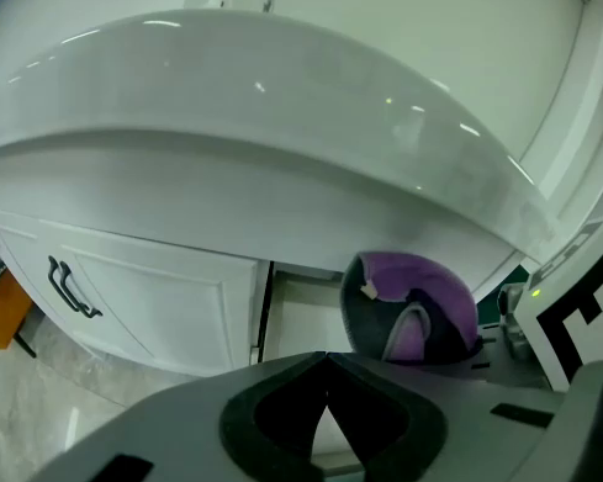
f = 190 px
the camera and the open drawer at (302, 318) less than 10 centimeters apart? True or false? False.
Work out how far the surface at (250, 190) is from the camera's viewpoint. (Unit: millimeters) That's 115 millimeters.
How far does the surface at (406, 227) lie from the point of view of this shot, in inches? Somewhere near 5.1 inches.
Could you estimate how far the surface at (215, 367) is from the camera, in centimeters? About 34.1 centimeters.
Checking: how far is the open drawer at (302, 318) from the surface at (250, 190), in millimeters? Straight line: 212 millimeters.
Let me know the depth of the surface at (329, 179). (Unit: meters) Maybe 0.109 meters.
